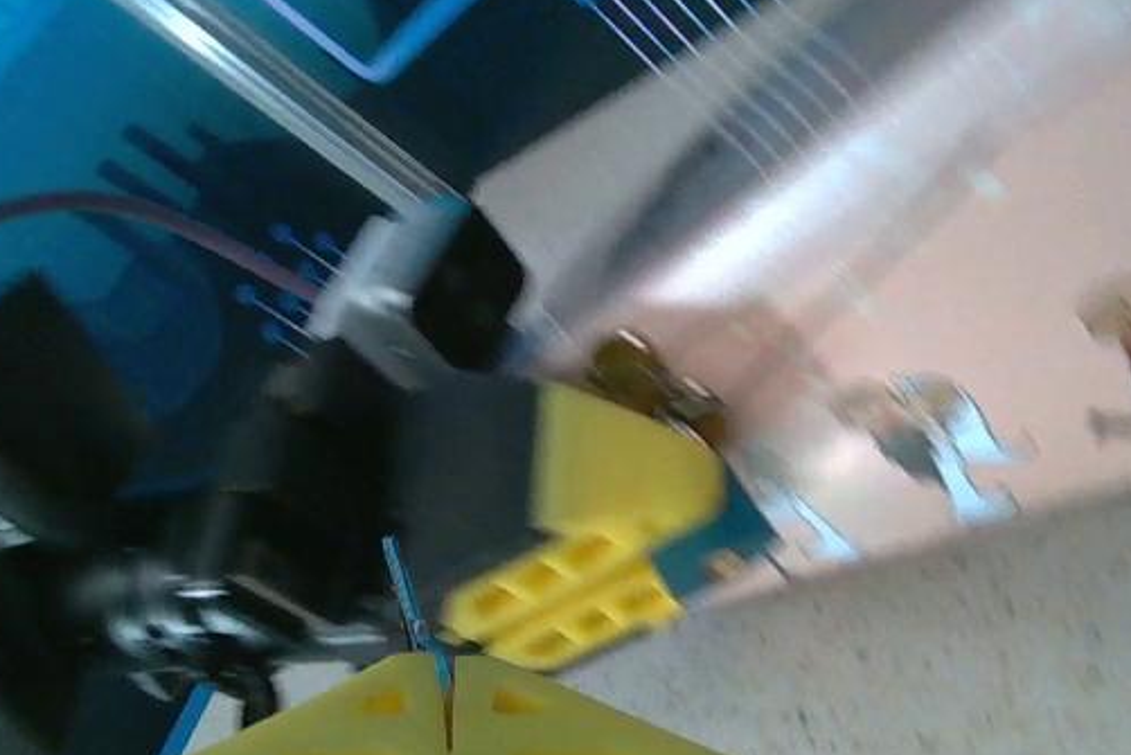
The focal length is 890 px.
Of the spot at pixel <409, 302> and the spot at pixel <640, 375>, the spot at pixel <640, 375> is lower.
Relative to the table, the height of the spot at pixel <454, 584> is 15.3 cm.
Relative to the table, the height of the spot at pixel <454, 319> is 15.8 cm.
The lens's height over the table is 23.9 cm.
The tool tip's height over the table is 18.7 cm.
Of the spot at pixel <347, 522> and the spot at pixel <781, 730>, the spot at pixel <781, 730> is lower.
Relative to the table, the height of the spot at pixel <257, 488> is 19.0 cm.
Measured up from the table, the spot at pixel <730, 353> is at 13.1 cm.
